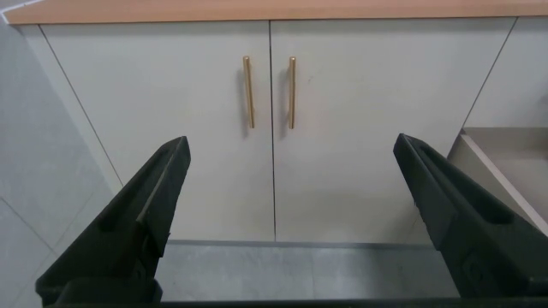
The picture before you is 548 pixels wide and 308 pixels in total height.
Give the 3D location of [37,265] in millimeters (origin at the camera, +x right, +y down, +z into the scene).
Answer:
(-443, 204, 524)

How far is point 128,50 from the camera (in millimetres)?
496

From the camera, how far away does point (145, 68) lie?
51.9cm

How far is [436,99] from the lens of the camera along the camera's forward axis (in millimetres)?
541

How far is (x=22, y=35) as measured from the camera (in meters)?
0.493

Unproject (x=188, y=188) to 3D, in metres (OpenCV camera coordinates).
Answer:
(-0.216, 0.080, 0.724)

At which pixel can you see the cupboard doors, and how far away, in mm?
[171, 103], 563 mm

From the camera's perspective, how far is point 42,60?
1.703ft

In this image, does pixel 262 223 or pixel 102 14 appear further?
pixel 262 223

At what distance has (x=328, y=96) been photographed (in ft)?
1.782

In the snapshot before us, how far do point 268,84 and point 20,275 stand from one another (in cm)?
56.2

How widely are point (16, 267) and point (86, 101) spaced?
12.79 inches

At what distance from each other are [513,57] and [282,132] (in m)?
0.435

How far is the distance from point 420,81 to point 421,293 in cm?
67.6

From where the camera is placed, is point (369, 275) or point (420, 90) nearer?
point (420, 90)

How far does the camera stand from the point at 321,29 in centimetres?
46.1

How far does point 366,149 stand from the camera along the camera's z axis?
0.626 m

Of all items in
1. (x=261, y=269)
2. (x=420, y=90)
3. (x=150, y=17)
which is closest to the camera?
(x=150, y=17)
